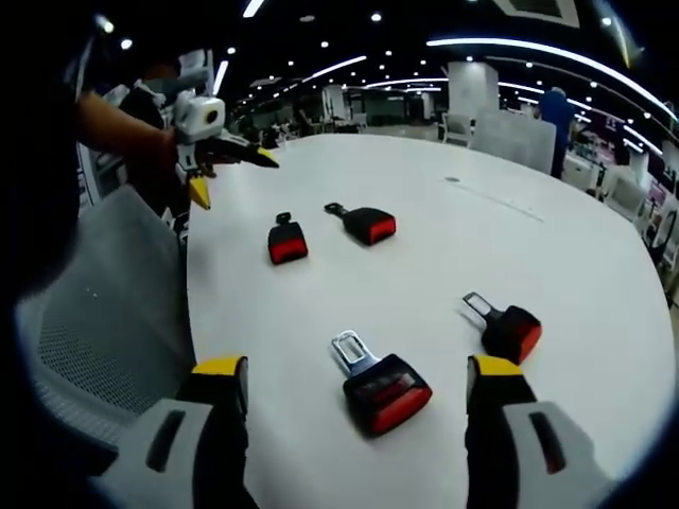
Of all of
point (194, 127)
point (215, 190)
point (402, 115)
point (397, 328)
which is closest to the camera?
point (397, 328)

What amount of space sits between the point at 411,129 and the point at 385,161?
18.289 feet

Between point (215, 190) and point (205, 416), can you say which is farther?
point (215, 190)

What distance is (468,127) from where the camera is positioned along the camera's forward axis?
2.20m

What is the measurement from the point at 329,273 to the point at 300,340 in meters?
0.10

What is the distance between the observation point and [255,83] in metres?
4.43

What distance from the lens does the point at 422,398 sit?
0.12 metres

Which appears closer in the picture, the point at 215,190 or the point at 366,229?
the point at 366,229

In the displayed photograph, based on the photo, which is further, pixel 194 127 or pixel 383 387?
pixel 194 127

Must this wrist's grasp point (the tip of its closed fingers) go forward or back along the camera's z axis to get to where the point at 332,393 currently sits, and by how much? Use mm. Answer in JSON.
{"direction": "forward", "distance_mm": 25}

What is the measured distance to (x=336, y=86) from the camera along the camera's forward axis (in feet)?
16.01

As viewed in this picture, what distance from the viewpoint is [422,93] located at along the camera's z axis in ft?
15.09

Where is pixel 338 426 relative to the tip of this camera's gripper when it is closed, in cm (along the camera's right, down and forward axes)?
(-1.0, 5.7, 0.4)

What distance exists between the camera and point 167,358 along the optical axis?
0.17 meters

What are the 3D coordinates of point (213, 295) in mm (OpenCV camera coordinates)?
(-168, 43, 247)

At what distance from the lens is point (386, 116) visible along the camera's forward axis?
5.23 metres

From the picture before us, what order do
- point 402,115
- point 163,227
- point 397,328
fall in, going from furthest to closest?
point 402,115 → point 163,227 → point 397,328

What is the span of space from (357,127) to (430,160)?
5313mm

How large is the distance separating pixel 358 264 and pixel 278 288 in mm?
99

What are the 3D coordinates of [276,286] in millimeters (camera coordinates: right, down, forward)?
(-82, 29, 252)

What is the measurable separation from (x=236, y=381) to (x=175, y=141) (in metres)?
0.34

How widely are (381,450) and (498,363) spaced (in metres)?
0.10

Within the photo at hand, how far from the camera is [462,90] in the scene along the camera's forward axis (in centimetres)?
351.3

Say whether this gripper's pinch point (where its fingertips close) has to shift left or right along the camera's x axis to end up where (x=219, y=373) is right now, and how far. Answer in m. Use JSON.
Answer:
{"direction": "left", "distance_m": 0.062}

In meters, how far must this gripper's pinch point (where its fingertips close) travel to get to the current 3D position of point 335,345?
0.06

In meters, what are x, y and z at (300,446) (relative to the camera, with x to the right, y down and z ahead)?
(-0.033, 0.132, 0.117)

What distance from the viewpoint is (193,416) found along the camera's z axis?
0.05 metres
